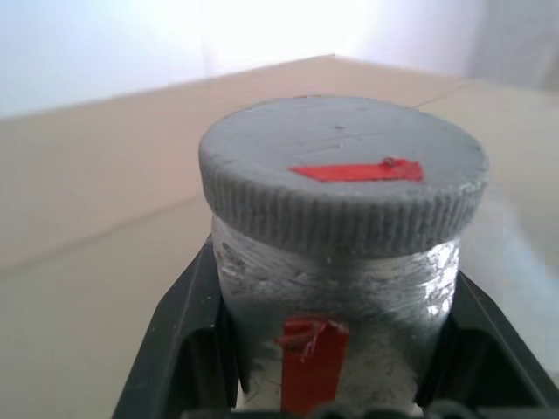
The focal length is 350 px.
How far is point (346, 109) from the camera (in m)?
0.073
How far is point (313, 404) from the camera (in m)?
0.064
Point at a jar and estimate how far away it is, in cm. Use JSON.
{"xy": [342, 257], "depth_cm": 5.2}
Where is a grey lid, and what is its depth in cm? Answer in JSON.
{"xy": [292, 211], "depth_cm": 5.1}
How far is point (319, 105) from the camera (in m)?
0.075
